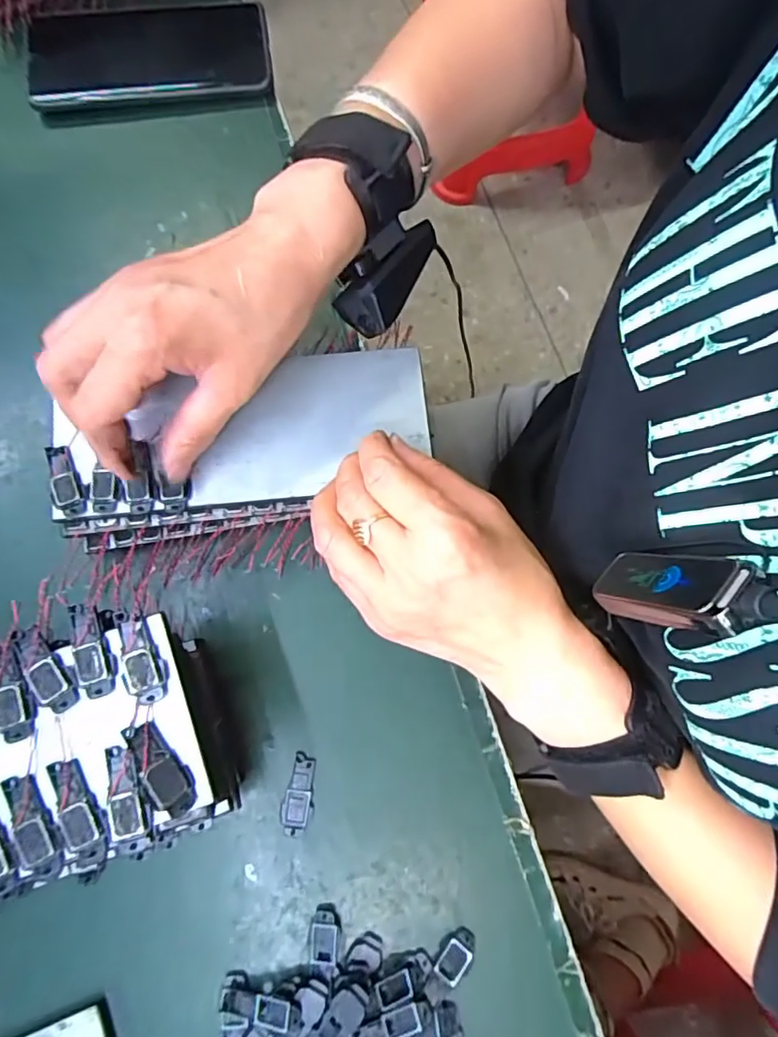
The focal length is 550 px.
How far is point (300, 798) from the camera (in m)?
0.296
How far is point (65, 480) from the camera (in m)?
0.287
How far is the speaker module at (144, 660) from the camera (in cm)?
23.4
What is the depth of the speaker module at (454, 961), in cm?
28.3
